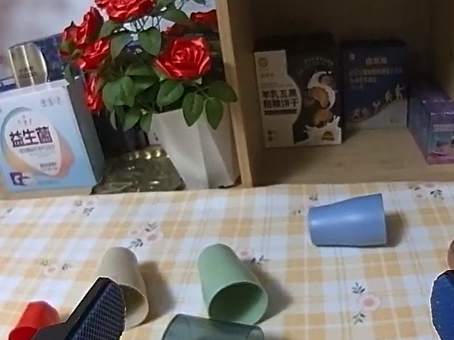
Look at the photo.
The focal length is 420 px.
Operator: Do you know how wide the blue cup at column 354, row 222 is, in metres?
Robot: 0.06 metres.
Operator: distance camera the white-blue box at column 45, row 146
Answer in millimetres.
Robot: 828 millimetres.
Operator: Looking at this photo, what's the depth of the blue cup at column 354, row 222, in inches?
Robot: 22 inches.
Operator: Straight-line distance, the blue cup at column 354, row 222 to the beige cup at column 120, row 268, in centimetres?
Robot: 31 centimetres.
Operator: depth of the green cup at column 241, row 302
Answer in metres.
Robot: 0.50 metres.
